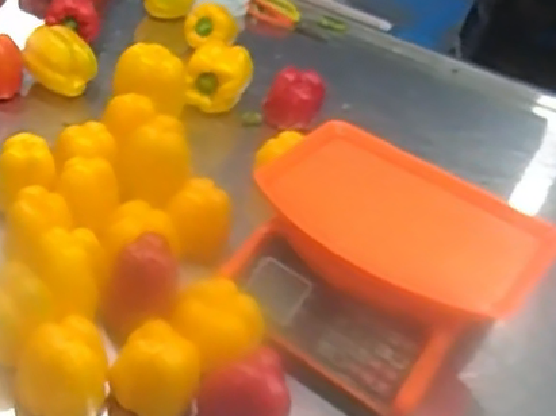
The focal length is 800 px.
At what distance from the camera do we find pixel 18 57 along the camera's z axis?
1.059 meters

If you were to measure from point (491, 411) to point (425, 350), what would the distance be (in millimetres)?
103

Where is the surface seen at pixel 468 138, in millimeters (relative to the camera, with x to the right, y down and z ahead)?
(277, -109, 1305)

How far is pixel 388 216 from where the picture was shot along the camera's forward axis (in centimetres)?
88.0

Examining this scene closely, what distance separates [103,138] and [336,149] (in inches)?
10.73

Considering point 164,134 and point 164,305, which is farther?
point 164,134

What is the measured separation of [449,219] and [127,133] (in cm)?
36.0

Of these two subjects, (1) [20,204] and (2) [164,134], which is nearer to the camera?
(1) [20,204]

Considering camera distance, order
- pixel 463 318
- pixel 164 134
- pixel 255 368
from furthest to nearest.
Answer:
pixel 164 134, pixel 463 318, pixel 255 368

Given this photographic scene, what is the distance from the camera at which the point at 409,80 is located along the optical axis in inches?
54.24

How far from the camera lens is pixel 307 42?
137.6 centimetres

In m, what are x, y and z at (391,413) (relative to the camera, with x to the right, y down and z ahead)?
(0.098, 0.190, 0.806)

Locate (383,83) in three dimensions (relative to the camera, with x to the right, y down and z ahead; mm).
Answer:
(164, -206, 1364)

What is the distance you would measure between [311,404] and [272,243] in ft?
0.534

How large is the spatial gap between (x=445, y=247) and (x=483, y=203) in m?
0.098

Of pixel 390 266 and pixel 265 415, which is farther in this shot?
pixel 390 266

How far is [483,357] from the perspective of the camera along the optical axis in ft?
2.867

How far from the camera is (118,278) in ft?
2.656

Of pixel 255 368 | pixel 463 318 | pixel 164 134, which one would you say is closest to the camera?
pixel 255 368

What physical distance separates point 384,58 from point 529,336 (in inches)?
25.06

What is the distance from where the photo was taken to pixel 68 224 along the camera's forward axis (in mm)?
825

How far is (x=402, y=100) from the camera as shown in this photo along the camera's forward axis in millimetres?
1341

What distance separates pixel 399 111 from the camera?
132.2cm
